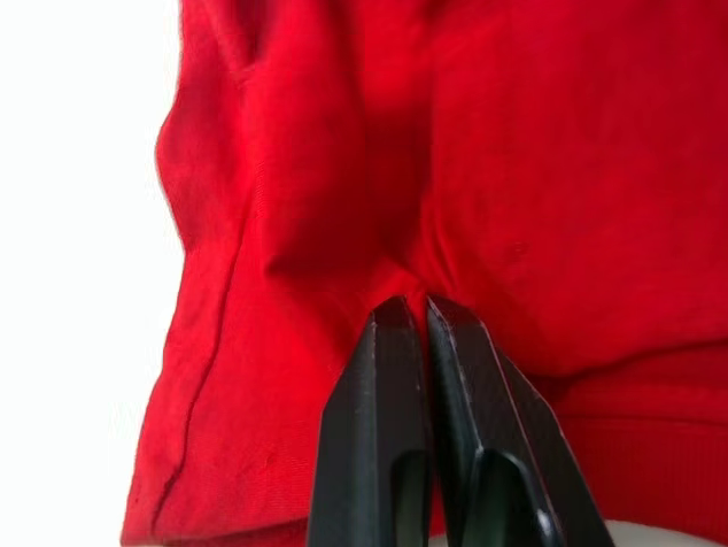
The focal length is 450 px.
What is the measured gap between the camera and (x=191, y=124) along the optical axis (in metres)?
0.140

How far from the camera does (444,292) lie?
9.7 centimetres

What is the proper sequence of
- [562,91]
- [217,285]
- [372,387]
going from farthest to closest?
[217,285] → [562,91] → [372,387]

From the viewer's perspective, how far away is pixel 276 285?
105mm

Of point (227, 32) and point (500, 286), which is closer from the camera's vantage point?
point (500, 286)

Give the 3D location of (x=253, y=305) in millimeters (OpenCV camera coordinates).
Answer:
(-28, 8, 114)

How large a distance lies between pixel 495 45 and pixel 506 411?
0.245 ft

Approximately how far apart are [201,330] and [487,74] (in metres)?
0.097

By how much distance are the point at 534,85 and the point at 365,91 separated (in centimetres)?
3.6

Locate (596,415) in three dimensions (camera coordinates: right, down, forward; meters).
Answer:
(0.042, 0.026, 0.081)

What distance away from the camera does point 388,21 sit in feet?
0.343

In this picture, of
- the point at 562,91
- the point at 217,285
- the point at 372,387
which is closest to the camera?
the point at 372,387

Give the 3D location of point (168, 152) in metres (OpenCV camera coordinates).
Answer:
(-0.063, -0.039, 0.144)

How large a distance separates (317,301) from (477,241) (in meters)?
0.037

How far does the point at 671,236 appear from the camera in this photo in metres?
0.082

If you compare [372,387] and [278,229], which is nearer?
[372,387]

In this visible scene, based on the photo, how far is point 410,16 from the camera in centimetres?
10.4

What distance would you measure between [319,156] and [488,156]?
36 mm

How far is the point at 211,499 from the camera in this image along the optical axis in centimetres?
10.7

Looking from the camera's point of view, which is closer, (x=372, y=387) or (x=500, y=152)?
(x=372, y=387)

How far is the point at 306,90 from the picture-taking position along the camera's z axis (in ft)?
0.324

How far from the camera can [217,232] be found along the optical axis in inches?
5.21
